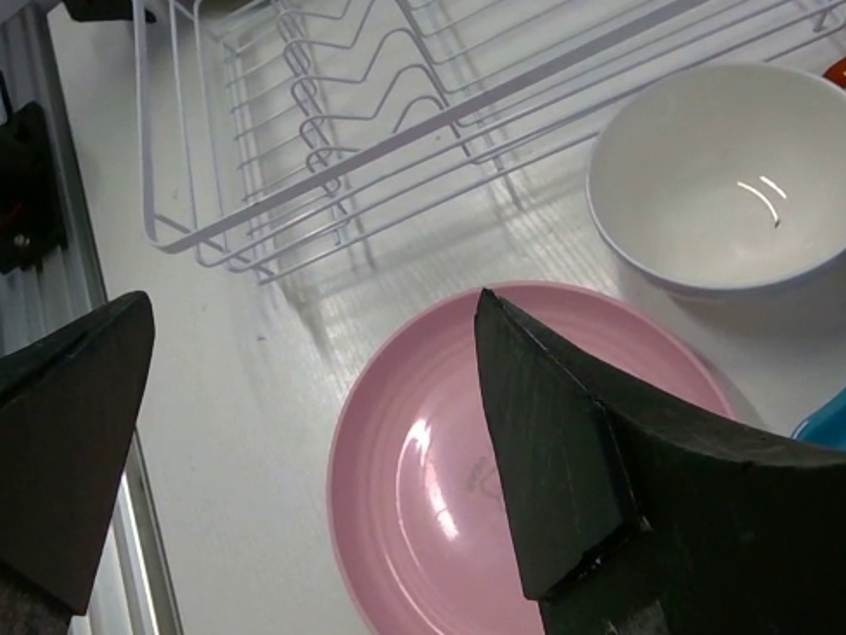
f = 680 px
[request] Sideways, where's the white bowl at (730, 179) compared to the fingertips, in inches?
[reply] Right: 8.0 in.
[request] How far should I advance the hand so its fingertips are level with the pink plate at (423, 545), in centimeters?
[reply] 1.5 cm.
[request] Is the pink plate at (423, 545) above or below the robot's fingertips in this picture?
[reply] Below.
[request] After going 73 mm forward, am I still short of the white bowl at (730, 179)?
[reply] Yes.
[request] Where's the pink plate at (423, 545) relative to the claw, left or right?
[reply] Right.
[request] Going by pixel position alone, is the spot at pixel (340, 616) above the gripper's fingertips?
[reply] No.
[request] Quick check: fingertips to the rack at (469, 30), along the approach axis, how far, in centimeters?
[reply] 34.6 cm.
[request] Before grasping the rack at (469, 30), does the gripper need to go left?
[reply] No.
